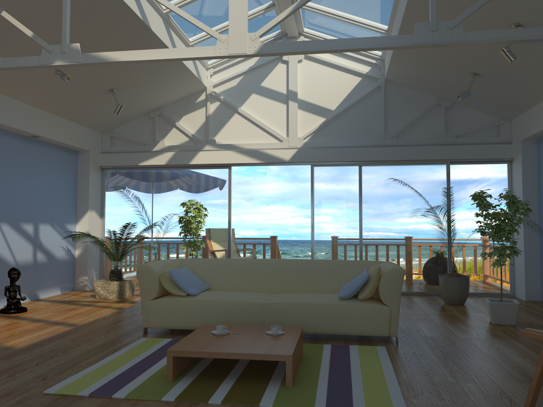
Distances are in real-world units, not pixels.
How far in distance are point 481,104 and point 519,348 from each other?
13.0 feet

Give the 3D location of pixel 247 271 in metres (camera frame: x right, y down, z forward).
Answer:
(-0.24, 0.70, 4.86)

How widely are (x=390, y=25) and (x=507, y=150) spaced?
2567 millimetres

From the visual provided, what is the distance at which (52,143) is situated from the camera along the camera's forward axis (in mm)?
6819

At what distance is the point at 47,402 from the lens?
8.70 ft

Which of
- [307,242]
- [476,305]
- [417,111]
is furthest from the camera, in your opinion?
[307,242]

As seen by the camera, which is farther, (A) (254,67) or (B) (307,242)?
(B) (307,242)

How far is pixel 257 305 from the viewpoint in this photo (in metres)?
4.14

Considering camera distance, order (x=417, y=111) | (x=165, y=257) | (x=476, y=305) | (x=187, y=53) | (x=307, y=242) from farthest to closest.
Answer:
(x=307, y=242) > (x=165, y=257) > (x=417, y=111) > (x=476, y=305) > (x=187, y=53)

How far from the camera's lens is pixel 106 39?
5239 millimetres

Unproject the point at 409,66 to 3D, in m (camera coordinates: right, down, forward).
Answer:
(1.85, -1.84, 6.31)

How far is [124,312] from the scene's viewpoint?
547 cm

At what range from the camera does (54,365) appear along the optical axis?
3.36 m

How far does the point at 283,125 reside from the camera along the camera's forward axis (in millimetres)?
7417

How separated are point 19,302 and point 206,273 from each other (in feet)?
7.77

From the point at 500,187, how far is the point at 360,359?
4598mm

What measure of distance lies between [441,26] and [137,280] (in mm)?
6093

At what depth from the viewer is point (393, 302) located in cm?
401

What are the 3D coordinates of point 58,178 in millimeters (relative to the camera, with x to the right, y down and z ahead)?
(-3150, -365, 6957)

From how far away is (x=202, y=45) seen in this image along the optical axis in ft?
22.5

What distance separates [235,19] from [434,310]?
13.3 ft

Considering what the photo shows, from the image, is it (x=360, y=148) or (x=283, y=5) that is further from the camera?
(x=360, y=148)

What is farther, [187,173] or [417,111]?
[187,173]
